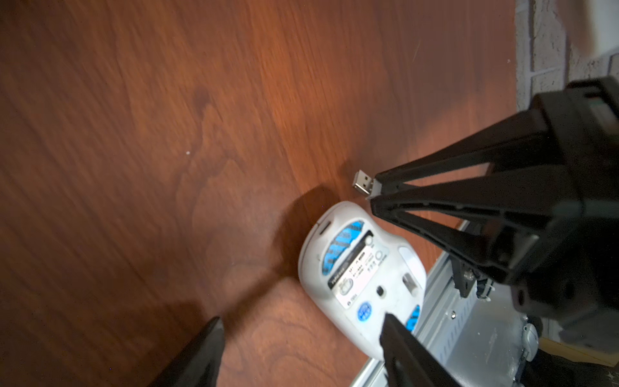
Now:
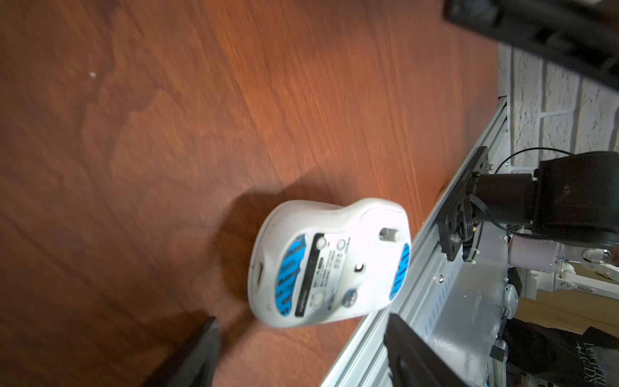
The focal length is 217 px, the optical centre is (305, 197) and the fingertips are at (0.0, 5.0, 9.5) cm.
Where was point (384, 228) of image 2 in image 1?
[407, 273]
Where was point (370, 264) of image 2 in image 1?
[390, 295]
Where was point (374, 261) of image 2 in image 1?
[393, 294]
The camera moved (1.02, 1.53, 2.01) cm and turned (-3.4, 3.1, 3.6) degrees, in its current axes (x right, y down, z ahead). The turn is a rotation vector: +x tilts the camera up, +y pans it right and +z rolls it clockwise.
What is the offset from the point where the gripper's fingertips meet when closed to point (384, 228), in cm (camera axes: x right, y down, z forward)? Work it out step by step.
Match in image 1: (407, 273)
Lens distortion: small, but non-square pixels can throw off triangulation
Depth by eye ≈ 11.2 cm
Right of the camera = (x - centre x) · depth / focal length = (384 - 305) · 11.2 / 217 = 4.1 cm
Down from the camera = (y - centre y) · depth / focal length = (228 - 197) · 11.2 / 217 = 1.6 cm
Offset = (right, down, depth) - fingertips = (4.1, 1.6, 11.2) - (0.0, 5.0, 9.5) = (4.1, -3.4, 1.7) cm
Is that point where the fingertips would close? no
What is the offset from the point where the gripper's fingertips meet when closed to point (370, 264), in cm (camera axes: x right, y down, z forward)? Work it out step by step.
Match in image 1: (390, 295)
Lens distortion: small, but non-square pixels can throw off triangulation
Depth by eye ≈ 11.0 cm
Right of the camera ≈ 3.3 cm
Down from the camera ≈ 3.2 cm
Offset = (right, down, depth) - fingertips = (3.3, 3.2, 11.0) - (0.0, 5.0, 9.5) = (3.3, -1.8, 1.5) cm
Is that point where the fingertips would close? no
